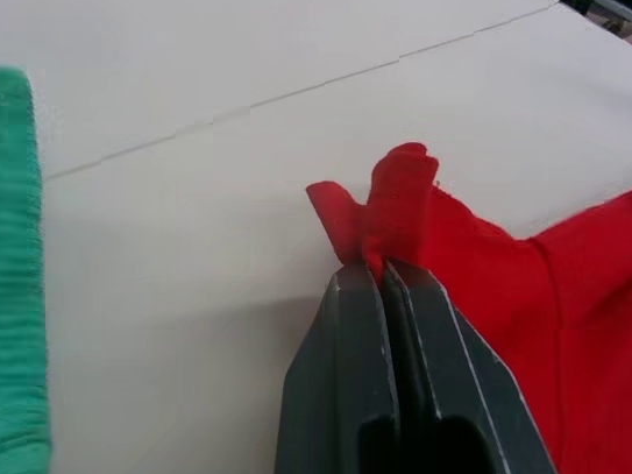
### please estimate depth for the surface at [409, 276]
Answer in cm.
approximately 7.8cm

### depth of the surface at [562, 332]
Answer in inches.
approximately 5.1in

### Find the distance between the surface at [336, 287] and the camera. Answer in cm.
approximately 7.5cm

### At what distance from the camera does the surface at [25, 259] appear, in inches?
approximately 4.6in

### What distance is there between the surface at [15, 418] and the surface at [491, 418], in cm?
approximately 9.1cm

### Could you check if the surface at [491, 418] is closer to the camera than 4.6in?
yes

